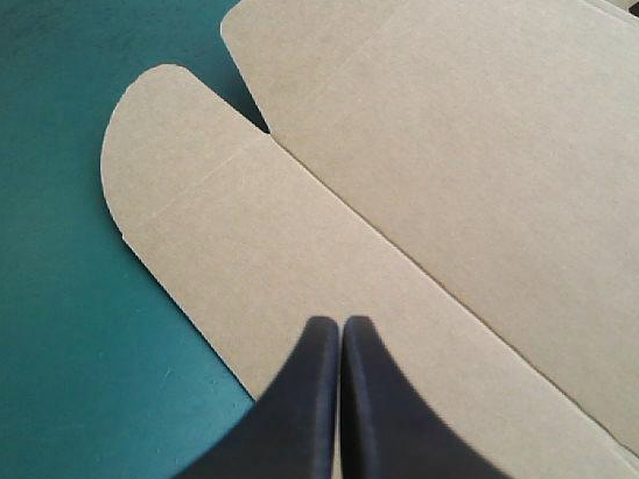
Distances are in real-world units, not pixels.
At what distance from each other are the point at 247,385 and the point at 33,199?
0.164 m

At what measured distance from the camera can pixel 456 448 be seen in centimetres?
7.5

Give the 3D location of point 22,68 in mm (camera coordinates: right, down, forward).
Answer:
(-202, -117, 396)

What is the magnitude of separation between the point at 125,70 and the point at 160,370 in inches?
8.96

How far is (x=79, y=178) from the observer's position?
34.1cm

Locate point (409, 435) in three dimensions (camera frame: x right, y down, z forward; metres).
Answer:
(0.012, 0.026, 0.078)

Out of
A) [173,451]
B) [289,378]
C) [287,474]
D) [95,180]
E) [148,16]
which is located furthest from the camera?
[148,16]

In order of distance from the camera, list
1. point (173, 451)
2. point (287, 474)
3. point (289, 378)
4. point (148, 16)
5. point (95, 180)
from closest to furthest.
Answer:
point (287, 474) < point (289, 378) < point (173, 451) < point (95, 180) < point (148, 16)

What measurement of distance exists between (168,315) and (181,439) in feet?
0.203

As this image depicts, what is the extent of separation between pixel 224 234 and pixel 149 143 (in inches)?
3.32

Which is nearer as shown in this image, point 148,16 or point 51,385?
point 51,385

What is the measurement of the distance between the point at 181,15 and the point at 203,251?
232 millimetres

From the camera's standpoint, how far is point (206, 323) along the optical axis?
11.47 inches

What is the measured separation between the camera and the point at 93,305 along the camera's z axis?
0.293 metres

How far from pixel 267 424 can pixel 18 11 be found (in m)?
0.461

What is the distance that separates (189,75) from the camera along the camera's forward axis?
0.378m

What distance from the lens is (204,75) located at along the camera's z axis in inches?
15.98

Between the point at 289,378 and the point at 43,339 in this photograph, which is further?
the point at 43,339

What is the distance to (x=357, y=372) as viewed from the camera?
95mm

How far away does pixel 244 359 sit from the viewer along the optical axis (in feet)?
0.925

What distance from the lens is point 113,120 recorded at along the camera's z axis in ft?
1.193

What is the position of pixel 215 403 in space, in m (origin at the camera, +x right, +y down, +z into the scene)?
(-0.047, 0.074, 0.269)

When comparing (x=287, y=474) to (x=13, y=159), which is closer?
(x=287, y=474)
